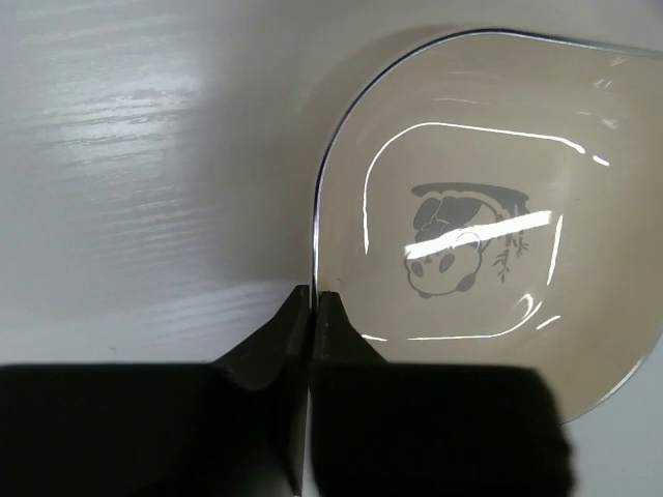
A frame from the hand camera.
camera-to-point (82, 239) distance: 13.5cm.
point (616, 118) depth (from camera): 15.2cm.
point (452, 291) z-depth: 17.0cm.
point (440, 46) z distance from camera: 13.0cm.
